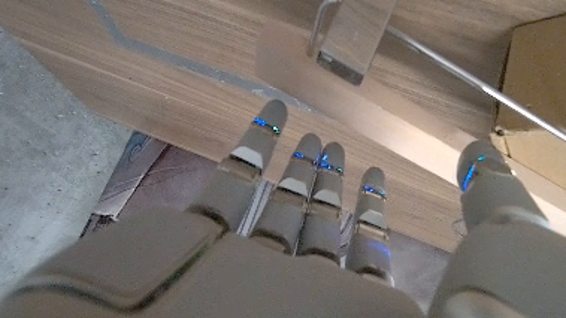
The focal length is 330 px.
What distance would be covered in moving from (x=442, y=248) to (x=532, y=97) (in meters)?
0.404

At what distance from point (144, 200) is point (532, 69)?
0.587 meters

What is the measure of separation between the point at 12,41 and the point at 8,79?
49 mm

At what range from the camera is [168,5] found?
30.6cm

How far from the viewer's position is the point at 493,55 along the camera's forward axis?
19.1 cm

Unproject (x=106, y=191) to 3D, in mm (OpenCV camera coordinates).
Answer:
(-294, 56, 631)

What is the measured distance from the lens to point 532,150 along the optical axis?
142mm

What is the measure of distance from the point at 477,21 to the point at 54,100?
630 mm

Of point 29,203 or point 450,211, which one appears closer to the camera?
point 450,211

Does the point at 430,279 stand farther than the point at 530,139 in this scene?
Yes

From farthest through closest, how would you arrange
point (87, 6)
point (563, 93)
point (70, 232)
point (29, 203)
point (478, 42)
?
point (70, 232) → point (29, 203) → point (87, 6) → point (478, 42) → point (563, 93)

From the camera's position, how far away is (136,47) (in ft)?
1.279

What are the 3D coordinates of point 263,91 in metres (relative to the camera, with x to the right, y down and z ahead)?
(-0.016, -0.061, 0.348)

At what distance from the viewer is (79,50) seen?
1.510 feet

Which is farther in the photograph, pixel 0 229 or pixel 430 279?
pixel 0 229

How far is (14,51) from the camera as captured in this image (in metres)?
0.538

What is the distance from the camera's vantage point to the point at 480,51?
7.62 inches

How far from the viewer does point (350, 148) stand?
0.364 meters

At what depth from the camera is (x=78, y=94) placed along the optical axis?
2.021 feet

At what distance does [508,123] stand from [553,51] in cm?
4.1

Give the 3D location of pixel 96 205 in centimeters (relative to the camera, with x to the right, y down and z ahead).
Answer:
(-30.9, 7.6, 62.5)

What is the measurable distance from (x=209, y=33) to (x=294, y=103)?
9.3 centimetres

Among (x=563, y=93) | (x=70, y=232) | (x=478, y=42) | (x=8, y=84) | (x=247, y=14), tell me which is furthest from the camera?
(x=70, y=232)
